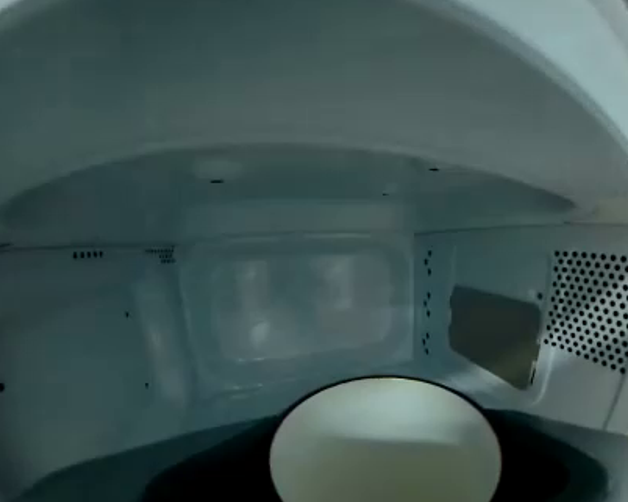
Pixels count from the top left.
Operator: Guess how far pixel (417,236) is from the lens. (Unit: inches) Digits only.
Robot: 11.5
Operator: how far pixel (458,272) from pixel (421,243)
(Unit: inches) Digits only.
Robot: 3.2
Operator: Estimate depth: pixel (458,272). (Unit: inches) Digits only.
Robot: 8.3
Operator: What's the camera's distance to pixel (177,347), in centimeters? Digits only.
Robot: 24.1
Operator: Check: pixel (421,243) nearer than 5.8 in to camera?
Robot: no
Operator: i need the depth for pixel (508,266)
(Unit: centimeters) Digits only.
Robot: 14.6
